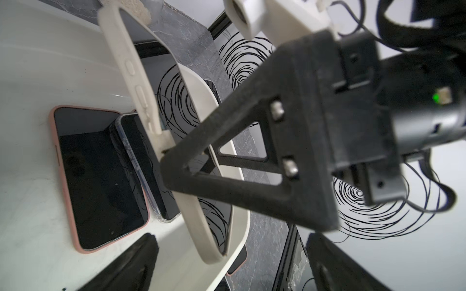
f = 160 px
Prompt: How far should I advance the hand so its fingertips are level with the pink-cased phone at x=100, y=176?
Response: 3.5 in.

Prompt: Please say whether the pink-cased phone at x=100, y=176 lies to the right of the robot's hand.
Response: No.

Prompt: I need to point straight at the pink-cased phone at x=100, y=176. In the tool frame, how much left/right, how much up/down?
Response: 5.8 in to the left and 0.9 in down.

